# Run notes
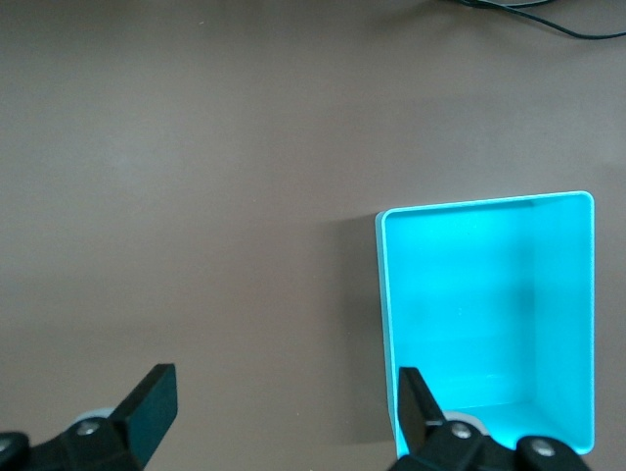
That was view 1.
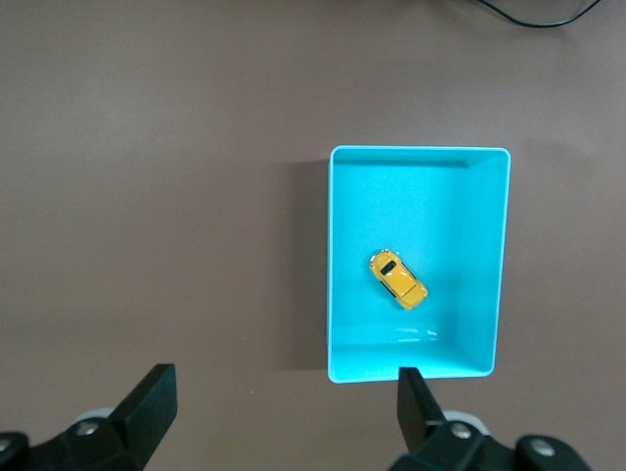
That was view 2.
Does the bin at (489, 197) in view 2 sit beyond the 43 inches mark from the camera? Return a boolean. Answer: false
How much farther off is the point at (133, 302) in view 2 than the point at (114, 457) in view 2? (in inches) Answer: around 19.4 inches
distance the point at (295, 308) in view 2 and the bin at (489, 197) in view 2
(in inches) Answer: around 13.2 inches
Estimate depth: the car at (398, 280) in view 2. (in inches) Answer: around 22.8 inches
